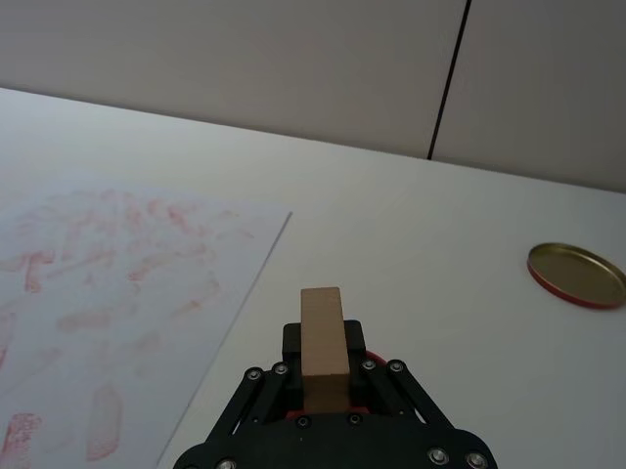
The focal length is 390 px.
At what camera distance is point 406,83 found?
37.5 centimetres

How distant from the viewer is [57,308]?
228mm

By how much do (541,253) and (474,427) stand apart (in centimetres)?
15.9

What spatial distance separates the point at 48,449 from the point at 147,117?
38.3 centimetres

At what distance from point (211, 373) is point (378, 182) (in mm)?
236

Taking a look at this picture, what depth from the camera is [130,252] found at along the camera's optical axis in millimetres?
272

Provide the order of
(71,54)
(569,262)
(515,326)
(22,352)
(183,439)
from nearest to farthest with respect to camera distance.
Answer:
(183,439) < (22,352) < (515,326) < (569,262) < (71,54)

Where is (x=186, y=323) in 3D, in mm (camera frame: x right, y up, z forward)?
(-74, -53, 227)

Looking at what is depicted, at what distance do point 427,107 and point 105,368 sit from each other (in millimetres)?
350

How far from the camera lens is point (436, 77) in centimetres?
36.5

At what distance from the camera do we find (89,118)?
0.445 meters

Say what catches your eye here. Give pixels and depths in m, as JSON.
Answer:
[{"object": "wooden stamp", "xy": [322, 323], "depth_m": 0.162}]

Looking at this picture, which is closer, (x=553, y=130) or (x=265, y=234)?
(x=265, y=234)

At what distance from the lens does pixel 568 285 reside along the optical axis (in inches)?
10.52

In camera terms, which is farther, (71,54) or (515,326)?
(71,54)

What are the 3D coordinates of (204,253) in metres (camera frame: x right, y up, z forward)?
(-0.077, -0.013, 0.276)

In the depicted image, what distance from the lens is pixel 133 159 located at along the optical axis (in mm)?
375

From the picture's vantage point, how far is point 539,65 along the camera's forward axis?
336 millimetres
